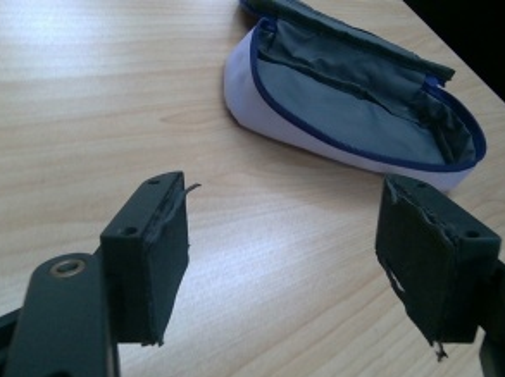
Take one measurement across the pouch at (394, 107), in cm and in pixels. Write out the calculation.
Physical size: about 22.3 cm
Edge pixels: (233, 51), (485, 140)
Size in pixels = sqrt((485 - 233)^2 + (140 - 51)^2) = 267 px
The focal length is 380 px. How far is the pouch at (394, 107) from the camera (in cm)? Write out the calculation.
Distance = focal length * physical size / size in pixels = 380 * 22.3 / 267 = 31.7 cm
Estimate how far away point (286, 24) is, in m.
0.325
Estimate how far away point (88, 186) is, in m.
0.204
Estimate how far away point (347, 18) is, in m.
0.458
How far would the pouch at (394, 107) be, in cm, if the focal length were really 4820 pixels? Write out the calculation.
Distance = focal length * physical size / size in pixels = 4820 * 22.3 / 267 = 402.6 cm
